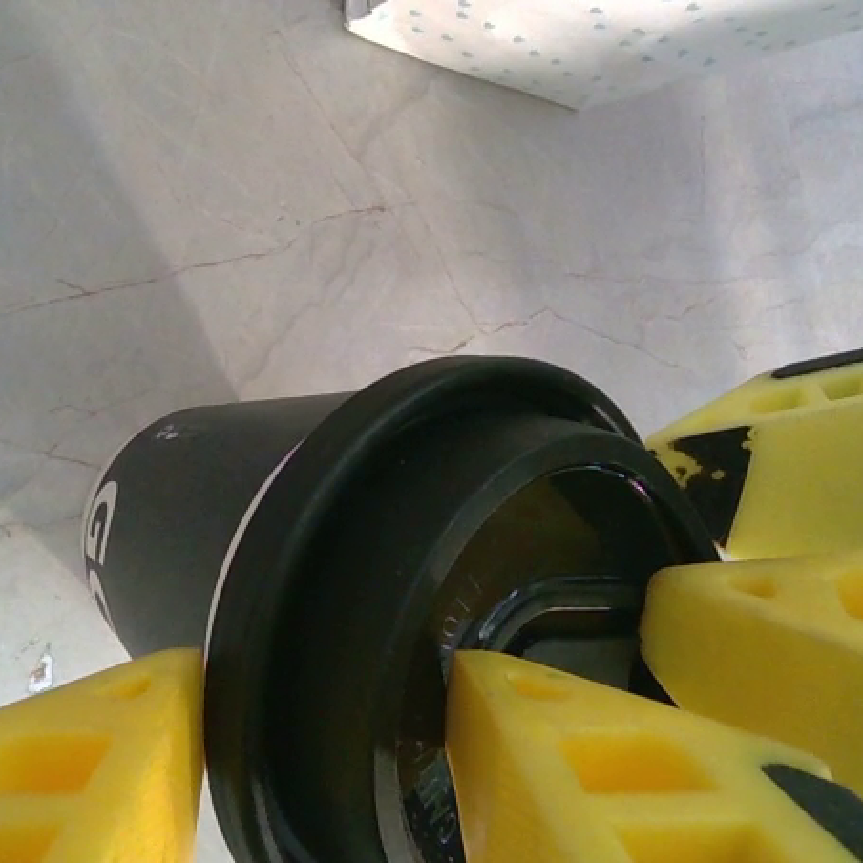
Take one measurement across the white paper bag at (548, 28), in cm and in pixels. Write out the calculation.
Actual size ≈ 14.3 cm
Endpoints: (346, 28), (860, 28)
Apparent size = 860 − 346 = 514 px
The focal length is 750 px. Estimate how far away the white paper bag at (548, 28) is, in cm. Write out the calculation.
Depth = focal length × actual size / apparent size = 750 × 14.3 / 514 = 20.9 cm
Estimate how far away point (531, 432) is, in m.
0.097
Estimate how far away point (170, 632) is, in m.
0.125
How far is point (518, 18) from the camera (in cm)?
20.2
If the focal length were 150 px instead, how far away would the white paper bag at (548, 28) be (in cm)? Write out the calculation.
Depth = focal length × actual size / apparent size = 150 × 14.3 / 514 = 4.2 cm
